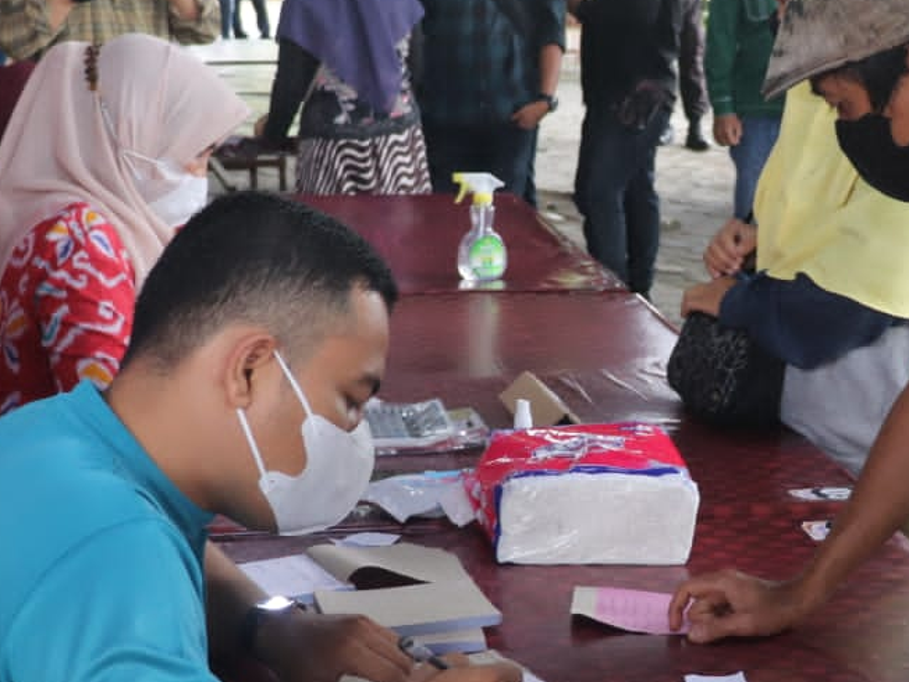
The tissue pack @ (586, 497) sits 215.4 cm from the camera.
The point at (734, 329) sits 265.8 cm from the camera.
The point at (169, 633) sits 149.5 cm from the camera.
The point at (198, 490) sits 167.1 cm from the camera.
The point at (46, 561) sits 150.6 cm from the camera.
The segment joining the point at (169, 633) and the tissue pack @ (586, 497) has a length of 70.2 cm.
